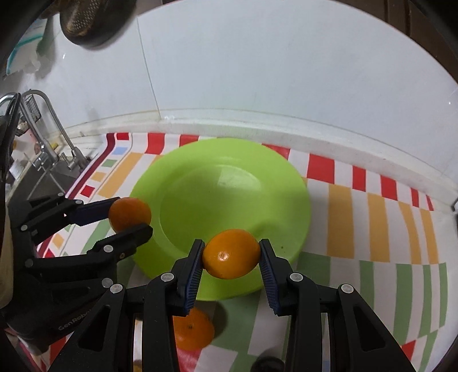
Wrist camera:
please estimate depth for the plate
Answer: 222 mm
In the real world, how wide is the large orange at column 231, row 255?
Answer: 36 mm
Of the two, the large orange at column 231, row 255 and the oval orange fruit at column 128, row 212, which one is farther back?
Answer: The oval orange fruit
